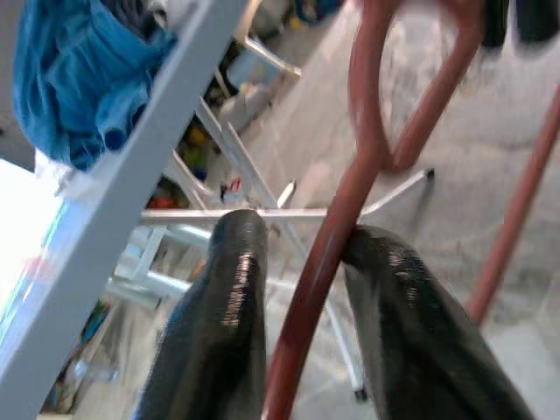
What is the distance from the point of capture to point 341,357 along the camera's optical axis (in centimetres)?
94.0

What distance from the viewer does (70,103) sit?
0.451m

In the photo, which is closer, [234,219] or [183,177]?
[234,219]

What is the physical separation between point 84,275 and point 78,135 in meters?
0.236

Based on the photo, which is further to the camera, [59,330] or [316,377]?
[316,377]

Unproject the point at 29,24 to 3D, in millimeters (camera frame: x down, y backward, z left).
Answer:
(-231, -436, 314)

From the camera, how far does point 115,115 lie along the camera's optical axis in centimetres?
38.4

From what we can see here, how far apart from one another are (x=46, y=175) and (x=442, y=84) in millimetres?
699

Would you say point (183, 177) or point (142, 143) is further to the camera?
point (183, 177)

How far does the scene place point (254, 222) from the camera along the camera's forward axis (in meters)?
0.085

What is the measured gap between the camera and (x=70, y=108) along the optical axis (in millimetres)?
454

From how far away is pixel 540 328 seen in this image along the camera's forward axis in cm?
68.2

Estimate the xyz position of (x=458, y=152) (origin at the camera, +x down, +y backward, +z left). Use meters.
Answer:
(-0.160, -0.966, -0.475)

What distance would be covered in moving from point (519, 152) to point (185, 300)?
987mm

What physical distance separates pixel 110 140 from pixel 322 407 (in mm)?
843

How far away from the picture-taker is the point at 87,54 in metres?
0.417

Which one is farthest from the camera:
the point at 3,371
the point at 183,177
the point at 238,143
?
the point at 183,177

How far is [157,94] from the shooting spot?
1.247 feet

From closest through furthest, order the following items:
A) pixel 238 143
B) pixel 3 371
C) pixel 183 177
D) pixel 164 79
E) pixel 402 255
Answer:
pixel 402 255 < pixel 3 371 < pixel 164 79 < pixel 238 143 < pixel 183 177

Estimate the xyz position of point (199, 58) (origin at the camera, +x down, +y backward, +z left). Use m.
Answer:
(-0.175, -0.404, 0.096)

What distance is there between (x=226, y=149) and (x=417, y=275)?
2.364 ft

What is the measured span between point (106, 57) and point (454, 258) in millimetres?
808

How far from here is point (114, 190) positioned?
13.79 inches
